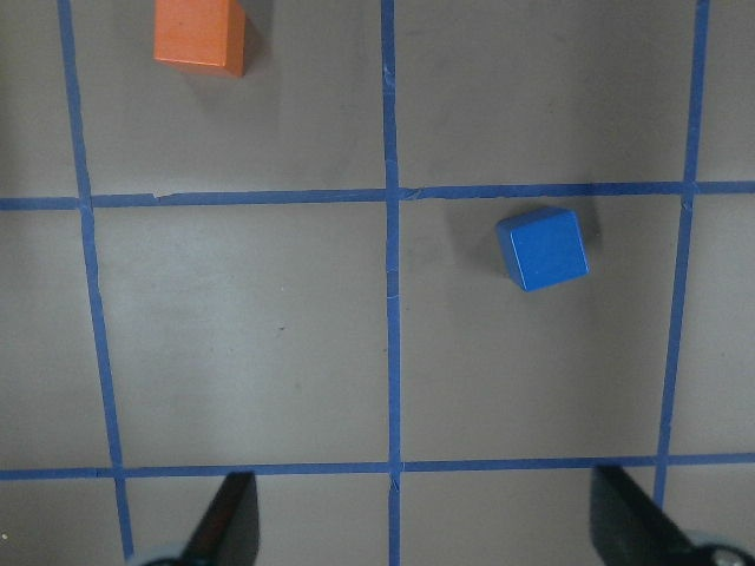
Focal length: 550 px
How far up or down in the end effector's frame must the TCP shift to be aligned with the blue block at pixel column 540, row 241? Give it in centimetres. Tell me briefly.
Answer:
Shift 6.1 cm up.
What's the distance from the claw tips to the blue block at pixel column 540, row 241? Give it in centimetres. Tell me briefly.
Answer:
Around 27.1 cm, I'd say.
